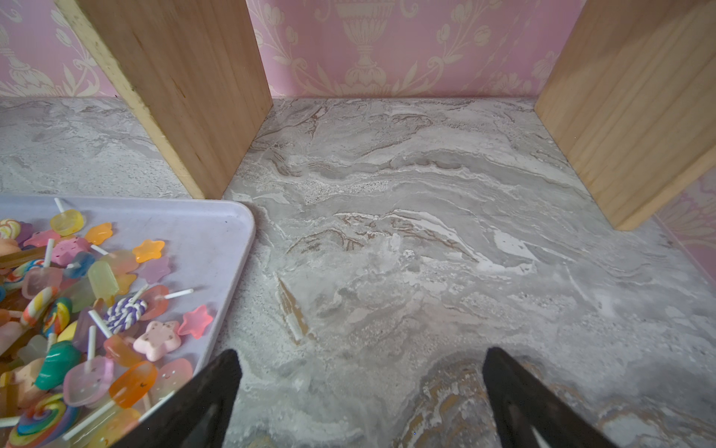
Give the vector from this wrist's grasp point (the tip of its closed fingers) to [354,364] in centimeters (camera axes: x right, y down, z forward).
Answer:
(-0.3, 3.7, 6.8)

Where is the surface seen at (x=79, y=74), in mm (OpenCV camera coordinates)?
(-458, -222, 412)

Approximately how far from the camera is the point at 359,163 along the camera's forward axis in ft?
0.94

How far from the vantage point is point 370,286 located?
0.20 m

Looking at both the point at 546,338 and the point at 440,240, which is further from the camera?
the point at 440,240

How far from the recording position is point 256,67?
0.32 meters

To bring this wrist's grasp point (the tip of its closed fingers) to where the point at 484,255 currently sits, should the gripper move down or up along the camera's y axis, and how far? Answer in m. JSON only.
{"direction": "up", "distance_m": 0.023}

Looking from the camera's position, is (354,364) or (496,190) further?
(496,190)

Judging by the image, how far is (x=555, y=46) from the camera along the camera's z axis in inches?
14.19

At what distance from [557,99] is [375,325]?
1.083 ft

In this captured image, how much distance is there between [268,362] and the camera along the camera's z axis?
0.17m

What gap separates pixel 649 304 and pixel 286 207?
0.30 m

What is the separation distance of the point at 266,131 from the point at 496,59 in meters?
0.35

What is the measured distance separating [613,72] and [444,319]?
10.36 inches

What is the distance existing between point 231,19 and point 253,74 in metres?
0.06

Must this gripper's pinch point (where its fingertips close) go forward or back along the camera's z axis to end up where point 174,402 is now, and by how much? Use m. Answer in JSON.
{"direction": "back", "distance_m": 0.026}

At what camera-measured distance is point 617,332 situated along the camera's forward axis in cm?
17.2

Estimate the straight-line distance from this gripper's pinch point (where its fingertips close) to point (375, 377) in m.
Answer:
0.08

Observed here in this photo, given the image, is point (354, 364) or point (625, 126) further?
point (625, 126)

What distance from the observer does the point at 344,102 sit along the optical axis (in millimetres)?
372

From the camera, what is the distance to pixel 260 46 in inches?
14.49

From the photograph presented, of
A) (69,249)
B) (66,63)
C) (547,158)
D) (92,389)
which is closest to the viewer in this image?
(92,389)

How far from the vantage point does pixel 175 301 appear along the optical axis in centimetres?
18.8

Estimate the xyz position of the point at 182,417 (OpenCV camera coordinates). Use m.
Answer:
(-0.048, 0.050, 0.068)

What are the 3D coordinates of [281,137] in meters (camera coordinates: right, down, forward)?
(-0.097, -0.097, 0.321)

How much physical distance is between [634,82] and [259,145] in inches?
14.60

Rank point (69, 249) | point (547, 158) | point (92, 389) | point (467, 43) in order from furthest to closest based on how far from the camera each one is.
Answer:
point (467, 43) > point (547, 158) > point (69, 249) > point (92, 389)
